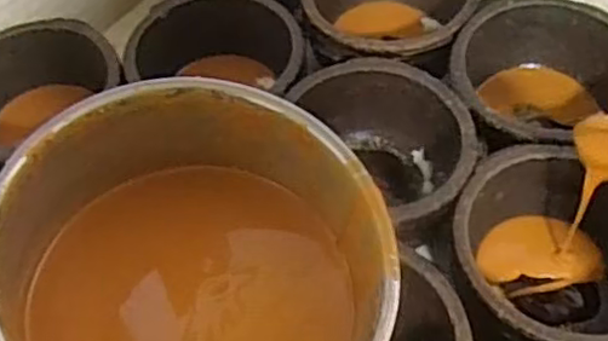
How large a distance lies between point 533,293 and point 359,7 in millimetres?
296

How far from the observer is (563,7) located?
60.8cm

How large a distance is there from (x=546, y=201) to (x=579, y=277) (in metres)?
0.06

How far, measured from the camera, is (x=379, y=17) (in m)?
0.69

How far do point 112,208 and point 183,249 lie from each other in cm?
5.5

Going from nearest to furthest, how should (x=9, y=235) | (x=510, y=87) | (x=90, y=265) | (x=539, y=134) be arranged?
(x=9, y=235)
(x=90, y=265)
(x=539, y=134)
(x=510, y=87)

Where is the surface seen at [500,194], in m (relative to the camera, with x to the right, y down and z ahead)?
(0.140, 0.016, 0.550)

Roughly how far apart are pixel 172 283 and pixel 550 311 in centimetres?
26.7

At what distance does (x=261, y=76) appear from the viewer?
2.197 feet

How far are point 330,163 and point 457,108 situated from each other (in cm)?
18.5

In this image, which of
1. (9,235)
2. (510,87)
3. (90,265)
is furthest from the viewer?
(510,87)

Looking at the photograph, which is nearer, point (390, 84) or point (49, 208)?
point (49, 208)

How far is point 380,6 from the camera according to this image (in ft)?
2.27

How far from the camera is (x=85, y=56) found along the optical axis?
2.192 feet

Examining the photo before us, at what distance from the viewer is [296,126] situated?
16.05 inches

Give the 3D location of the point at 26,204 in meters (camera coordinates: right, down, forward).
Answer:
(-0.139, 0.017, 0.378)

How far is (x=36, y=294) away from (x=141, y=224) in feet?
0.24

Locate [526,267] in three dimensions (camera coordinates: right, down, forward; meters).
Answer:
(0.158, 0.069, 0.552)

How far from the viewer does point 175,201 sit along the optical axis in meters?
0.48

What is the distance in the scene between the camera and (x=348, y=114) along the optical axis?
0.61 metres

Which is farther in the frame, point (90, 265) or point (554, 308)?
point (554, 308)

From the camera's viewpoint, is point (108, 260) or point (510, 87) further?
point (510, 87)

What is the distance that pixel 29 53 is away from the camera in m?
0.64
